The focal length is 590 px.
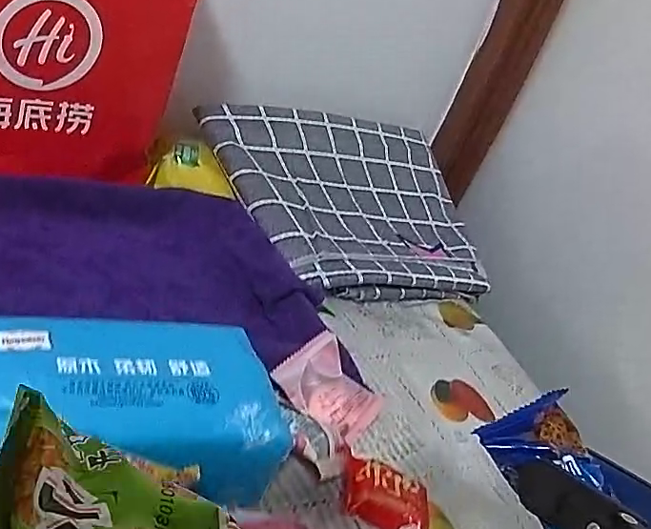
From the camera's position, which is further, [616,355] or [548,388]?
[548,388]

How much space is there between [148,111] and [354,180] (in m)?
0.271

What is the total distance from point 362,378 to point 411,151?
392 millimetres

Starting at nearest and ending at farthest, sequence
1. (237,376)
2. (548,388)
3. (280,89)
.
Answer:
(237,376), (280,89), (548,388)

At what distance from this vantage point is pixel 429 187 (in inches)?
30.03

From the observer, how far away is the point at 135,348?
11.02 inches

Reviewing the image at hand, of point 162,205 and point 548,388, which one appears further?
point 548,388

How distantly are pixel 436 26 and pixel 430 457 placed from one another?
551mm

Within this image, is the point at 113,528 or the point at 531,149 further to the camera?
the point at 531,149

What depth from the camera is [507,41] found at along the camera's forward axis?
2.470 feet

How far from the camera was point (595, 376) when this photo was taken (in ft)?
2.297

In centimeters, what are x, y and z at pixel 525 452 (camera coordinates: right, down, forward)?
(8.0, 6.5, 20.8)

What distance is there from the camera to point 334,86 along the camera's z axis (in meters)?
0.700

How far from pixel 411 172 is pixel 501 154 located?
0.165m

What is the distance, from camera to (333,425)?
37.1 centimetres

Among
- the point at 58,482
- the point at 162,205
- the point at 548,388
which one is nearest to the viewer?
the point at 58,482

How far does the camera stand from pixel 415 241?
677mm

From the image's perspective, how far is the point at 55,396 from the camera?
22.9 centimetres

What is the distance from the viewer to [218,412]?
27.1cm

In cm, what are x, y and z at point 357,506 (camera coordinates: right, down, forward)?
(2.4, 13.8, 32.4)

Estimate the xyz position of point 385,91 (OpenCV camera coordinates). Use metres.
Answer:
(0.088, -0.225, 0.747)

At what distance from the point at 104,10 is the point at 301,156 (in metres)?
0.281

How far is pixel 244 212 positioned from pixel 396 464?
0.856 feet
